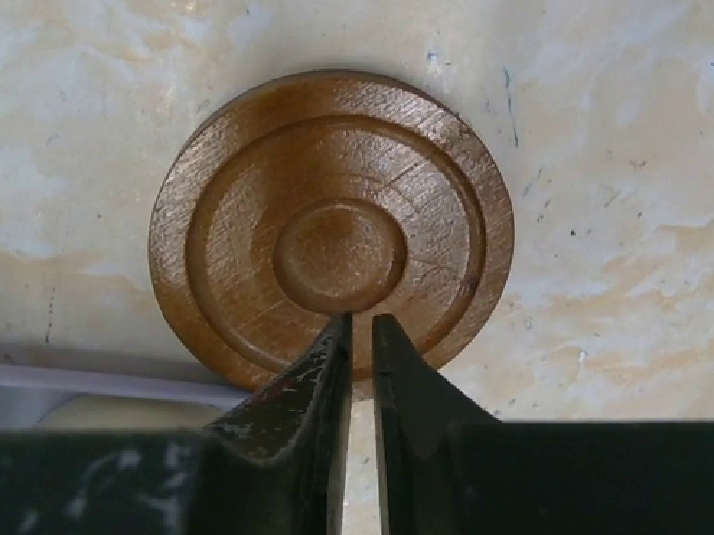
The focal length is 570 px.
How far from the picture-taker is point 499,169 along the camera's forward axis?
173 millimetres

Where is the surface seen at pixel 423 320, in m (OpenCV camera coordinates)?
(0.022, 0.017, 0.183)

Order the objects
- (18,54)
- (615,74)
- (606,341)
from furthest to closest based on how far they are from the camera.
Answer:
(606,341) > (615,74) > (18,54)

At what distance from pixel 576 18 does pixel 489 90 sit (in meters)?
0.031

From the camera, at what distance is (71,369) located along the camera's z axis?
0.619 feet

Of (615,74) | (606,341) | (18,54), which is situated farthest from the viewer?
(606,341)

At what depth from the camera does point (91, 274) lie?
0.174 metres

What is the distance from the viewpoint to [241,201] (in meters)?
0.158

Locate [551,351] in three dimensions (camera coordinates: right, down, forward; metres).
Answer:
(0.073, 0.031, 0.211)

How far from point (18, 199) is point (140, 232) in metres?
0.034

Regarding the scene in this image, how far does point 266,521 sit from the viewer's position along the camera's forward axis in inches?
1.76

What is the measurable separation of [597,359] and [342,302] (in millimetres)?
107

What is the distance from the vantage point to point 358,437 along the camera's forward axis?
220 millimetres

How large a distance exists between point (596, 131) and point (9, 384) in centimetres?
19.4

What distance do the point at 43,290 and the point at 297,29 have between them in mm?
110

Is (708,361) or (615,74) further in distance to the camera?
(708,361)

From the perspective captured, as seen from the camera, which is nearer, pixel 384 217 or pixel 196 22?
pixel 196 22

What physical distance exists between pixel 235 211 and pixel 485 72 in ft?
0.266

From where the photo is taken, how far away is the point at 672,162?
17.9 cm

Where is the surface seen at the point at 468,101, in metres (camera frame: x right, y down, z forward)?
(0.032, -0.048, 0.162)

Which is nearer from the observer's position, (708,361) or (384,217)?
(384,217)

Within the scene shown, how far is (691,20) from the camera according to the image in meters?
0.158

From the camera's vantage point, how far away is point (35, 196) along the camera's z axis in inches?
6.32
